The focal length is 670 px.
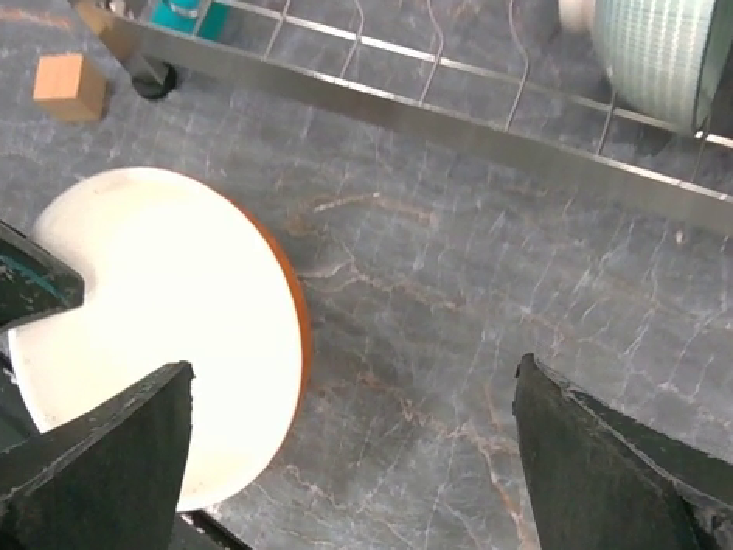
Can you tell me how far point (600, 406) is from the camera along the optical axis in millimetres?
113

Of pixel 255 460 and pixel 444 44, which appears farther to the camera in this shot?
pixel 444 44

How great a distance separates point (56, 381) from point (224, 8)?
0.223m

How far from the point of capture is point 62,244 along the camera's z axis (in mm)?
241

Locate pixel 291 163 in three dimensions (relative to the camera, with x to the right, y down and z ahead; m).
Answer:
(-0.038, -0.056, 0.345)

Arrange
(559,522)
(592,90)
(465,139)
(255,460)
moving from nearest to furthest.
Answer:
(559,522) < (255,460) < (465,139) < (592,90)

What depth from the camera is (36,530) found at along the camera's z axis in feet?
0.248

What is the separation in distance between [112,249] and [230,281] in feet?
0.148

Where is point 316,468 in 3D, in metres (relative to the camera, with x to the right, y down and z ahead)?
(-0.023, 0.088, 0.302)

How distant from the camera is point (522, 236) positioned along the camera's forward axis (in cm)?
31.8

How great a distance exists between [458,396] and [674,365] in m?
0.095

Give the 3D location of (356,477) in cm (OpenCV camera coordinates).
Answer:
(-0.4, 9.1, 29.8)

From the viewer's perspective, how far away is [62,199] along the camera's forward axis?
9.00 inches

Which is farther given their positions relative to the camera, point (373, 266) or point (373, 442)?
point (373, 266)

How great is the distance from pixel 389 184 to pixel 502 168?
0.056 m

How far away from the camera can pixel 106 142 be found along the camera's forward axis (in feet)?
1.190

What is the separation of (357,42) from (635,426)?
297 mm

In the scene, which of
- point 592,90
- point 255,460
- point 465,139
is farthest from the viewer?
point 592,90

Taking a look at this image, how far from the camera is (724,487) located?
0.078m

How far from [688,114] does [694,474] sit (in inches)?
7.42

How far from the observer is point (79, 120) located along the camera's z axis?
1.198ft

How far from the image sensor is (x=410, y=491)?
293 millimetres

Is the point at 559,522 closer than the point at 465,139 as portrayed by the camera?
Yes
